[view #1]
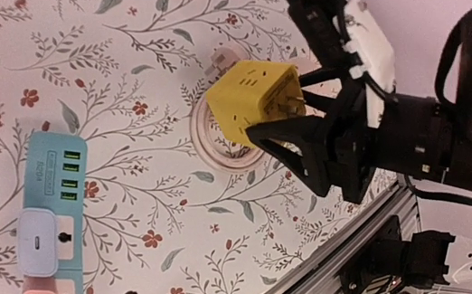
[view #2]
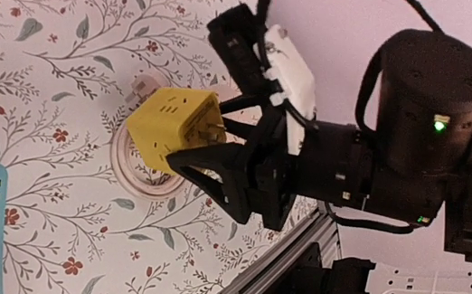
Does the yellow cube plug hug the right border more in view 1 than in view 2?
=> Yes.
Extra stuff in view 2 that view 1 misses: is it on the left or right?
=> Right.
